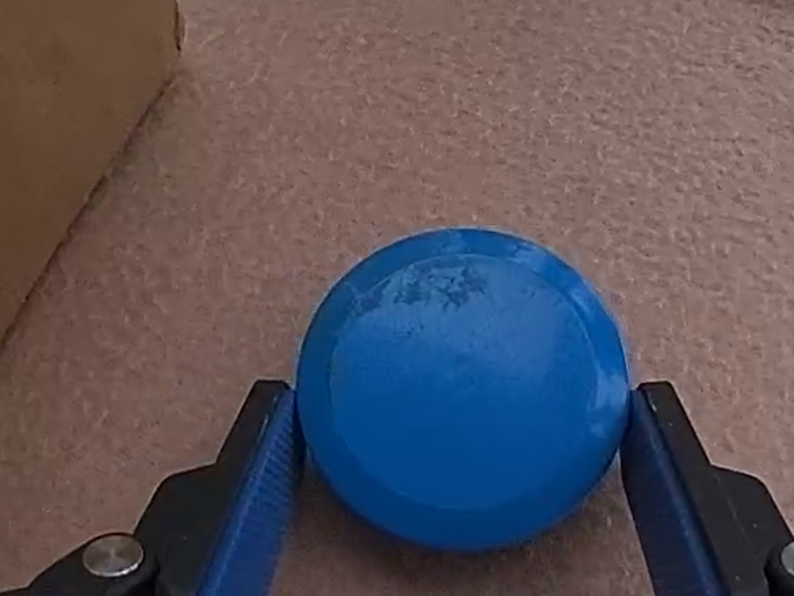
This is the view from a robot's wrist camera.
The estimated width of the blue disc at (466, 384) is 4.9 cm.
